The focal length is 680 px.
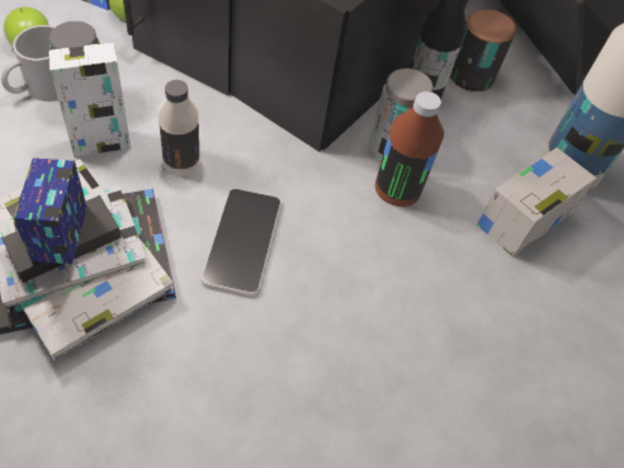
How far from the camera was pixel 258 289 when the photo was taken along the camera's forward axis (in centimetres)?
86.1

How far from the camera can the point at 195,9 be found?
0.95 meters

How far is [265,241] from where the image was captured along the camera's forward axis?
90.2 cm

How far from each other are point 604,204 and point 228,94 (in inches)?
22.53

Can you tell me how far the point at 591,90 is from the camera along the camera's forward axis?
2.934ft

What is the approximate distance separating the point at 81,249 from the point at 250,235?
0.731 feet

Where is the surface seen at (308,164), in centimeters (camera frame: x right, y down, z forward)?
(-0.6, -10.3, 99.6)

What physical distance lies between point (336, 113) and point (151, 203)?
0.29 m

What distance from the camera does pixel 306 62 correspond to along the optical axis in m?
0.90

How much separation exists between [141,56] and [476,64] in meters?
0.53

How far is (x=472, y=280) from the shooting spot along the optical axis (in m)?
0.91

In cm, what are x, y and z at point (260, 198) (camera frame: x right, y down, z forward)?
(-7.3, -5.0, 94.1)

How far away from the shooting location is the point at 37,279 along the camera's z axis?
791 millimetres

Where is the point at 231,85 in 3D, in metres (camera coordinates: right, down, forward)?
(-0.126, -0.232, 1.042)

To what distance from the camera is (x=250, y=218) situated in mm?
920

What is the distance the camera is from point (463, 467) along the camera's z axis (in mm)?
777
